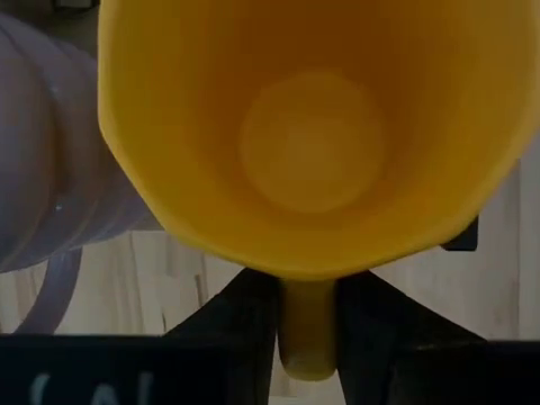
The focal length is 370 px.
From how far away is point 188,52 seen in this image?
104 mm

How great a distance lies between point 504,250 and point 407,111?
0.239 meters

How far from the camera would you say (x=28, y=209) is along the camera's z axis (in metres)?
0.095

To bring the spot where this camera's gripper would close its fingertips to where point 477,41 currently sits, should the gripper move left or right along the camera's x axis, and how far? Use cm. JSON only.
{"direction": "right", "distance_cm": 3.8}

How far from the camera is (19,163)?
8.8cm

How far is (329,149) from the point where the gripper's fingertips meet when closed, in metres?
0.057

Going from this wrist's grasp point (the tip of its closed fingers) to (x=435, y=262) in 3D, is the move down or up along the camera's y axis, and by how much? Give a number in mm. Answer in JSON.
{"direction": "down", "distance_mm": 31}

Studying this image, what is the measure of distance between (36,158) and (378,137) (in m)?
0.114

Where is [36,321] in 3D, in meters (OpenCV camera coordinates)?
(-0.108, 0.055, 0.168)

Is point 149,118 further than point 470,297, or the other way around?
point 470,297

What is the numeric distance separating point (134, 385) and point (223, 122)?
0.105 meters

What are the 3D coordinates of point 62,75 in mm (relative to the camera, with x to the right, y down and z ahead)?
(-63, -39, 111)

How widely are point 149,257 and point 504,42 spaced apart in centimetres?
32.8

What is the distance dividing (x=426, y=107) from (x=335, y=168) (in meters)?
0.043

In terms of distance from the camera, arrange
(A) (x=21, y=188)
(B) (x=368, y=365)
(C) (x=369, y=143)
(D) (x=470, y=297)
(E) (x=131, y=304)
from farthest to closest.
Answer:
1. (E) (x=131, y=304)
2. (D) (x=470, y=297)
3. (C) (x=369, y=143)
4. (A) (x=21, y=188)
5. (B) (x=368, y=365)

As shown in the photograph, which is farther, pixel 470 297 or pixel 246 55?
pixel 470 297

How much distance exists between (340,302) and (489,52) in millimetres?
66

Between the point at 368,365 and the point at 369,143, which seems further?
the point at 369,143

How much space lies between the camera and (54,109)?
10.2 centimetres

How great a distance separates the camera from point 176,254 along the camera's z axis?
342mm

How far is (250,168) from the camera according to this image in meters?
0.144

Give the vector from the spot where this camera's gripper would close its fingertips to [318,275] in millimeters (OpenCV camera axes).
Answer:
(-1, -5, -36)

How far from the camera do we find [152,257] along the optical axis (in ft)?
1.135

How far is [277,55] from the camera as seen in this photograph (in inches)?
5.39

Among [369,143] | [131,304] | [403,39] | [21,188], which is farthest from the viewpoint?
[131,304]

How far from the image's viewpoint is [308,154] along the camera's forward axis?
14.6 centimetres

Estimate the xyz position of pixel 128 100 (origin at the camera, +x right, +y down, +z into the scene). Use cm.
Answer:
(-3.1, -2.2, 8.0)
